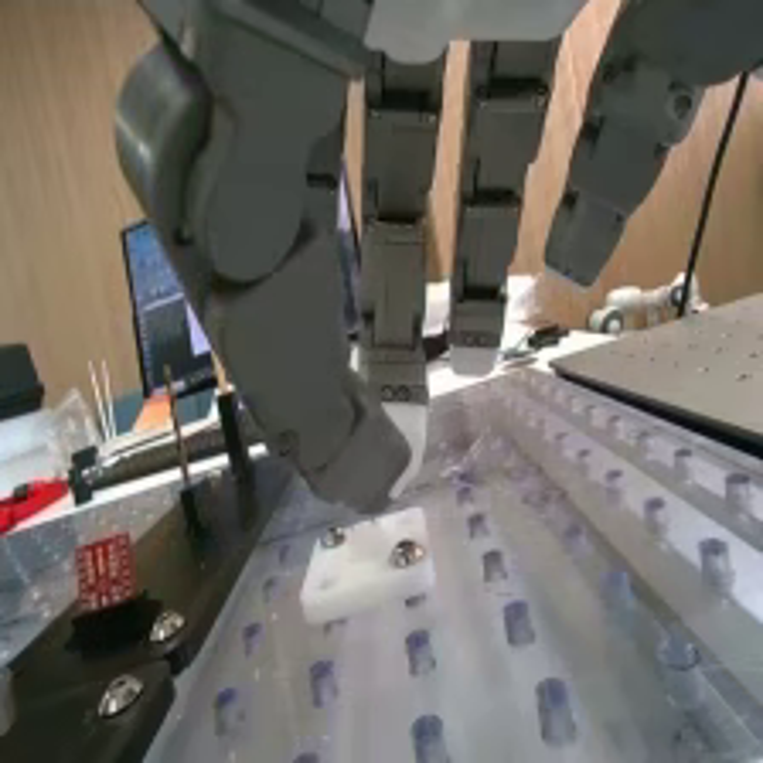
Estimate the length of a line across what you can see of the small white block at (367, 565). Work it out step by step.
Actual size ≈ 3.8 cm
Opposite edges: (306, 582), (427, 550)
Size in the image = sqrt((427 - 306)^2 + (582 - 550)^2) = 125 px
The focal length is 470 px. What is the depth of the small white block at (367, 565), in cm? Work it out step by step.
Distance = focal length * actual size / size in the image = 470 * 3.8 / 125 = 14.3 cm
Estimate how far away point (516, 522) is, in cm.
15.4
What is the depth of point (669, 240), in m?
2.690
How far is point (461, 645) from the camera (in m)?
0.110
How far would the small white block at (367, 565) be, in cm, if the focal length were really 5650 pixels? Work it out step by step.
Distance = focal length * actual size / size in the image = 5650 * 3.8 / 125 = 171.8 cm
